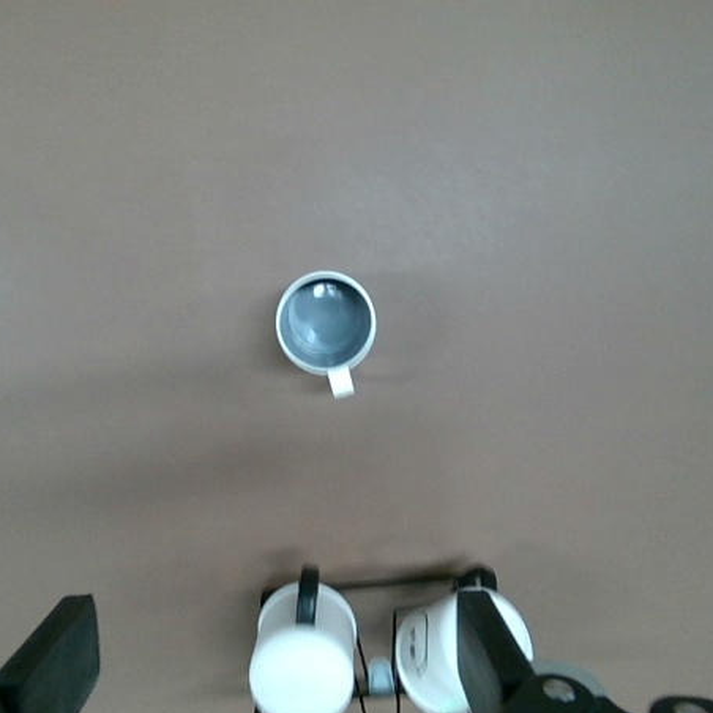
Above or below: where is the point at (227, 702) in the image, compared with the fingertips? below
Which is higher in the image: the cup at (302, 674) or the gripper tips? the gripper tips
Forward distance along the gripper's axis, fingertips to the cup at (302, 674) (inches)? 11.9 inches
